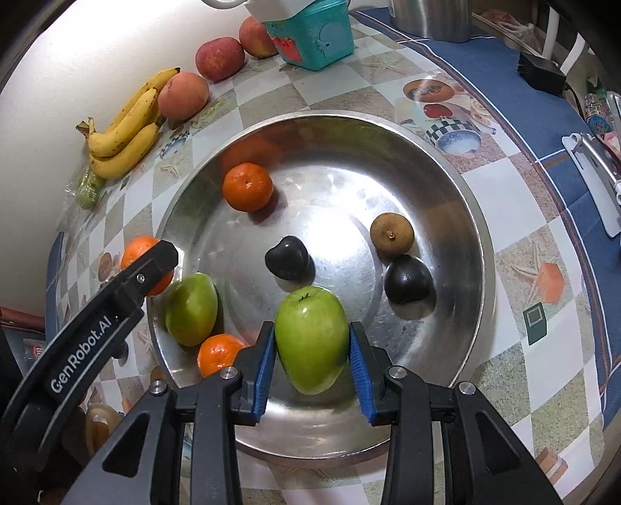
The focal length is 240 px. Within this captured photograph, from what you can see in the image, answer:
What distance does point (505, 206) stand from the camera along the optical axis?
12.1 cm

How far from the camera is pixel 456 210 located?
11.0cm

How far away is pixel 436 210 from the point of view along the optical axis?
123mm

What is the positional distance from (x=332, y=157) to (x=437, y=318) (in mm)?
128

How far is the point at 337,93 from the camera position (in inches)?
7.06

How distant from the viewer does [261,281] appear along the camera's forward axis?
0.16 meters

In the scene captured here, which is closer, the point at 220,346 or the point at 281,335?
the point at 281,335

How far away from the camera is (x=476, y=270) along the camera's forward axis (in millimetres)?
100

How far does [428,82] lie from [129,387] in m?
0.45

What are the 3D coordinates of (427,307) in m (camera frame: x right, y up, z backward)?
(0.070, -0.024, -0.127)

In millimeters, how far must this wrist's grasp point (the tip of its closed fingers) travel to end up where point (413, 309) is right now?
62

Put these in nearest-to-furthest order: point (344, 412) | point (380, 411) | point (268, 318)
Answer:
point (380, 411), point (344, 412), point (268, 318)

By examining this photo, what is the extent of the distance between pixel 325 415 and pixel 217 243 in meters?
0.15

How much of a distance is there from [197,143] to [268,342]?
23.5cm

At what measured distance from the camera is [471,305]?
0.327 ft

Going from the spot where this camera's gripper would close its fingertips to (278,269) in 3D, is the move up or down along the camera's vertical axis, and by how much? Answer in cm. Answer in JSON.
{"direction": "up", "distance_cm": 3.5}

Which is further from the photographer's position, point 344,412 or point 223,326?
point 223,326

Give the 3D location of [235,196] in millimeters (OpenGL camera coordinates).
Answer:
(-52, 49, -155)

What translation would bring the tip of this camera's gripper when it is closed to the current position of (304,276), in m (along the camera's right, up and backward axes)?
(-0.004, 0.031, -0.026)

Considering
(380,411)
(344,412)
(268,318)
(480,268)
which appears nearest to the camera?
(380,411)

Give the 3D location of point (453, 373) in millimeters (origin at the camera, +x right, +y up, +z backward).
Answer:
(70, -52, -92)

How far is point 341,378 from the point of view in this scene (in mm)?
135

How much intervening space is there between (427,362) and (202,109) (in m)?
0.35

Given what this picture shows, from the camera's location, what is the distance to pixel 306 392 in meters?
0.11

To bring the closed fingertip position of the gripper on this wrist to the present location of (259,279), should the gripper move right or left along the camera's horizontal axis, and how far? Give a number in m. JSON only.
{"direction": "left", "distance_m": 0.036}

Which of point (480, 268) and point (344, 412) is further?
point (344, 412)

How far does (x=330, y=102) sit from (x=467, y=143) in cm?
12.4
